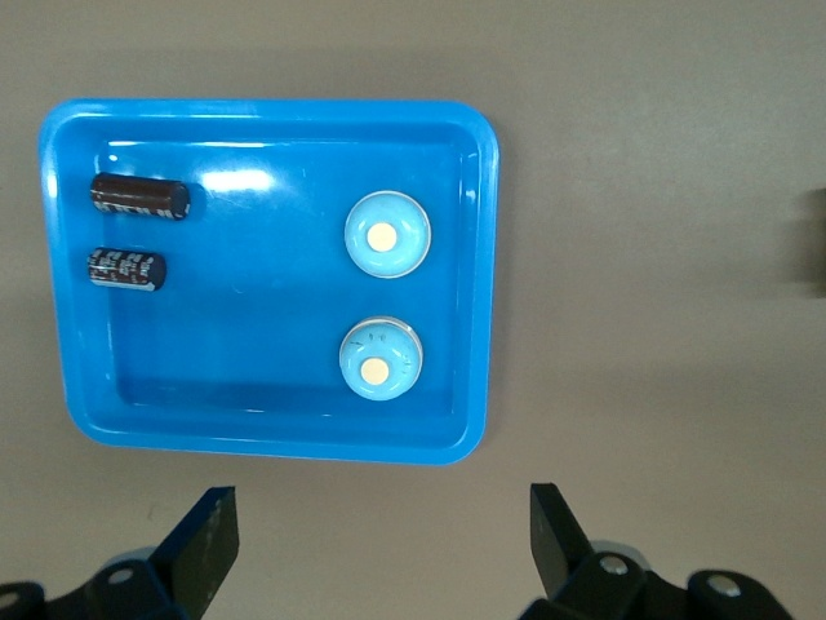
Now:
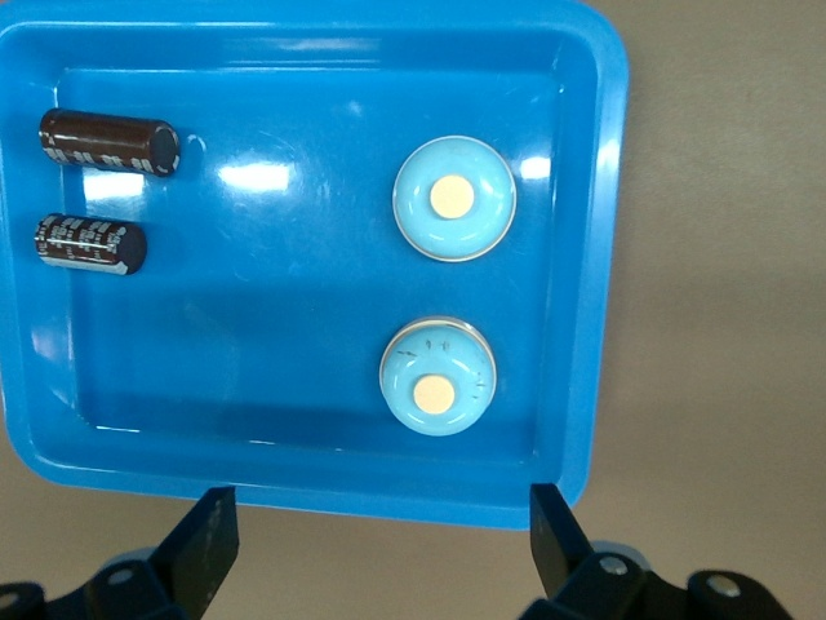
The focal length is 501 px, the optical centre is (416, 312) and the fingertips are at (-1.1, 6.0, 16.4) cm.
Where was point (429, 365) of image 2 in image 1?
[371, 351]
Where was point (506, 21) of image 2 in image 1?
[415, 118]
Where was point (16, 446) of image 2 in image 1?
[74, 417]
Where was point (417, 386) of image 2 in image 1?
[363, 366]
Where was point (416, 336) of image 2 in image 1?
[363, 331]
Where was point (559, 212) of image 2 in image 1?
[460, 243]
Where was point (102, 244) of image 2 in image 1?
[137, 270]
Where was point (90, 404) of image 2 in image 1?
[126, 387]
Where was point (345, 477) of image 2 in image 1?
[314, 432]
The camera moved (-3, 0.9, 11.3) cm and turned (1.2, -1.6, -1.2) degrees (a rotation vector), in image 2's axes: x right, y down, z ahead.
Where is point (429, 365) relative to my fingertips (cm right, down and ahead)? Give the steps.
In image 1: (371, 351)
Lens distortion: small
Without the rotation = (371, 351) rotated by (-1.2, 1.6, 1.2) degrees = (384, 361)
Parallax in x = 384 - 429 = -45 px
Pixels from centre = 384 - 416 = -32 px
Depth = (focal length * move right - pixels from centre * move ahead) / parallax = (501 * (-3) - (-32) * 11.3) / (-45) = (-1503 - (-361.6)) / (-45) = -1141.4 / (-45) = 25.4 cm
Right of the camera = (x - centre x) * depth / focal length = (429 - 416) * 25.4 / 501 = 0.7 cm
Down from the camera = (y - centre y) * depth / focal length = (365 - 312) * 25.4 / 501 = 2.7 cm
From the fingertips = (right, down, depth) - fingertips = (0.7, 2.7, 25.4) - (-1.1, 6.0, 16.4) = (1.8, -3.3, 9.0) cm
Would closing now pinch that exact spot? no
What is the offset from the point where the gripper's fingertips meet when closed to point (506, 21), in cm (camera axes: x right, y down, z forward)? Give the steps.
In image 1: (415, 118)
Lens distortion: small
Without the rotation = (415, 118) rotated by (-1.2, 1.6, 1.2) degrees = (433, 130)
Parallax in y = 130 - 21 = 109 px
Pixels from centre = 130 - 312 = -182 px
Depth = (focal length * move down - pixels from centre * move ahead) / parallax = (501 * 0.9 - (-182) * 11.3) / 109 = (450.9 - (-2056.6)) / 109 = 2507.5 / 109 = 23.0 cm
Right of the camera ~ 4.2 cm
Down from the camera ~ -13.5 cm
From the fingertips = (right, down, depth) - fingertips = (4.2, -13.5, 23.0) - (-1.1, 6.0, 16.4) = (5.3, -19.5, 6.6) cm
Would closing now pinch that exact spot? no
